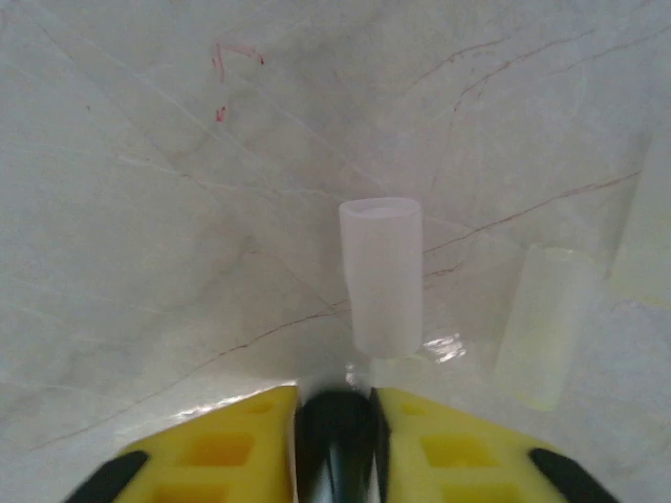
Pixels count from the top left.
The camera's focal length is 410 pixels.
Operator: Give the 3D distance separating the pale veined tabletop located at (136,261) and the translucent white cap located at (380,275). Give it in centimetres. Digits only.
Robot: 5.4
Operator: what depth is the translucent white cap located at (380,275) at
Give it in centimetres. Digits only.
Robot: 9.3
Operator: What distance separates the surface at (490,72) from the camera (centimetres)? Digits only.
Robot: 8.2
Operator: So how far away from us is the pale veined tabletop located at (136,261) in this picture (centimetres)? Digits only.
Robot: 8.9
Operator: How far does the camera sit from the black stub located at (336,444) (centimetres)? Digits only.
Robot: 8.4
